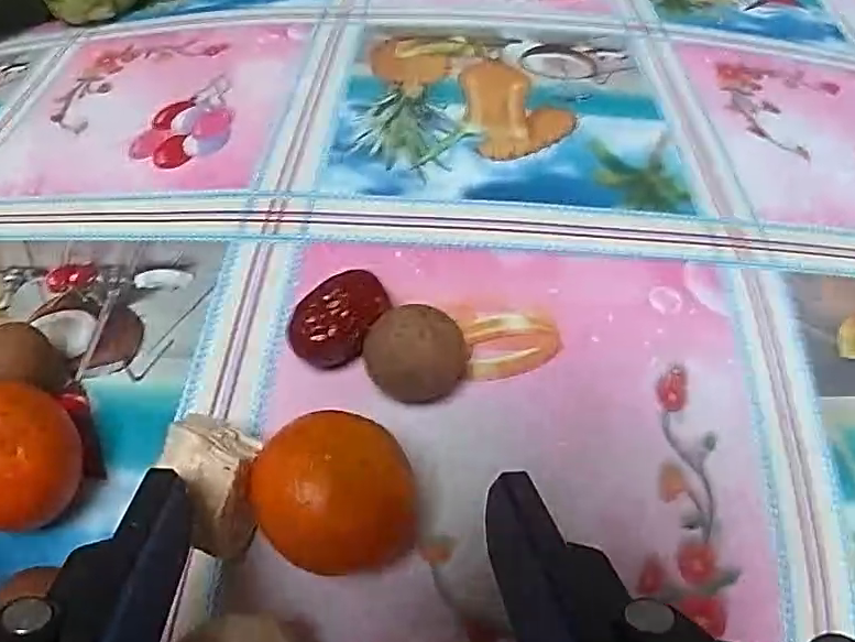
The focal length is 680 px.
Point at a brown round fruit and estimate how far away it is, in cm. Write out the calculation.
Pixel: (416, 351)
Opposite edges: (380, 318), (452, 390)
Apparent span = sqrt((452 - 380)^2 + (390 - 318)^2) = 102 px
Real span ≈ 2.3 cm
Depth = focal length * real span / apparent span = 680 * 2.3 / 102 = 15.3 cm
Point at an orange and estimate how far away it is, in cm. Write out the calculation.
Pixel: (331, 486)
Opposite edges: (320, 410), (344, 573)
Apparent span = sqrt((344 - 320)^2 + (573 - 410)^2) = 165 px
Real span ≈ 3.1 cm
Depth = focal length * real span / apparent span = 680 * 3.1 / 165 = 12.8 cm
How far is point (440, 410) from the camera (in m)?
0.16
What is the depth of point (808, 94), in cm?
23.8
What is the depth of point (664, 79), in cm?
24.7
